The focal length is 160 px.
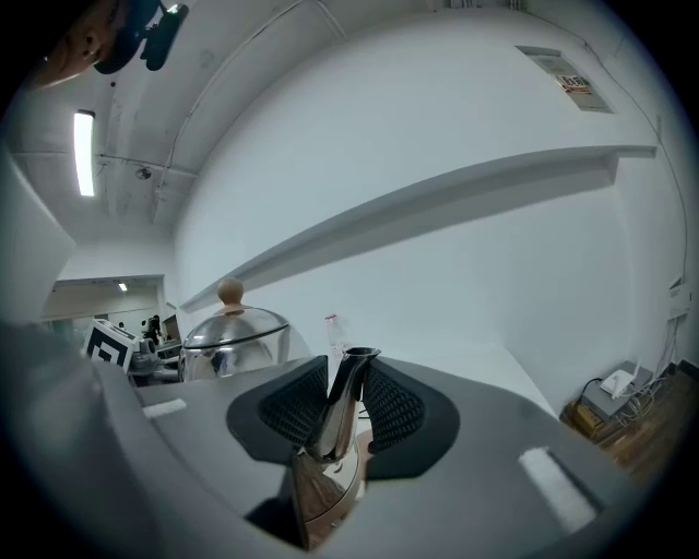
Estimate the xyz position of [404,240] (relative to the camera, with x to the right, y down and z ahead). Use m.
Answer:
(0.228, -0.151, 0.666)

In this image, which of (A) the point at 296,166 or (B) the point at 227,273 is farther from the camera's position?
(B) the point at 227,273

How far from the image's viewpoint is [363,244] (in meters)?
0.745

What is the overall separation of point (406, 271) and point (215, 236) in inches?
56.60

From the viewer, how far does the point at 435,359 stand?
25.03 inches

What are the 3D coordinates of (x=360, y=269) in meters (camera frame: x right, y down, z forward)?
(0.049, -0.035, 0.758)

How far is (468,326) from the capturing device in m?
0.574

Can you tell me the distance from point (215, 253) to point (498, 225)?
5.812 ft

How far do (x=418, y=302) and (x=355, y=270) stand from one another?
31.9cm

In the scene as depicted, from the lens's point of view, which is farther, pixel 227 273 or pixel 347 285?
pixel 227 273

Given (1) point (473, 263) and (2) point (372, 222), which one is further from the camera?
(2) point (372, 222)

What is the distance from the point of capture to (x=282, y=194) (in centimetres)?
75.1

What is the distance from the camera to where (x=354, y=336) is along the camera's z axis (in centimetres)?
79.9

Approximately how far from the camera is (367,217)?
0.723 m

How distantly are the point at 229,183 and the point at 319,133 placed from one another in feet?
2.829

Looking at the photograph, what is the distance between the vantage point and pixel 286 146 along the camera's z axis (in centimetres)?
73.9

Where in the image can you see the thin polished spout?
(350, 377)

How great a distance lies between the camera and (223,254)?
104.7cm
